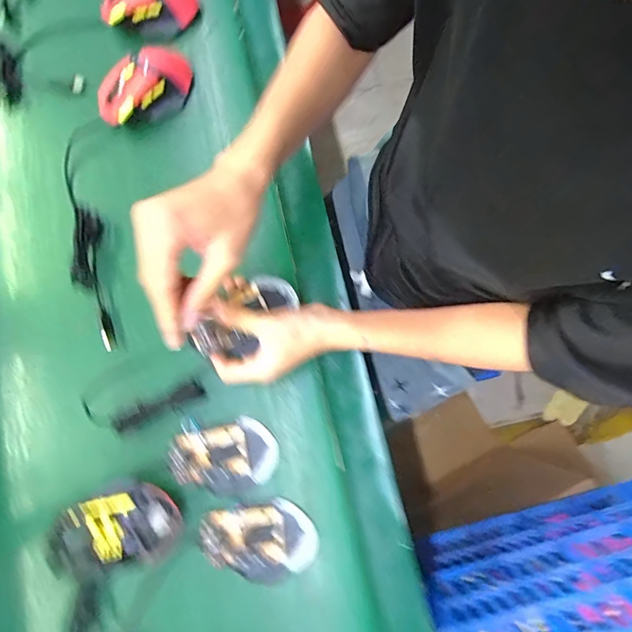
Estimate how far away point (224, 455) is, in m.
0.38
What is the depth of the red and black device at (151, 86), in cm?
46.4
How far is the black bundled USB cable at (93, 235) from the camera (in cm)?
43.6
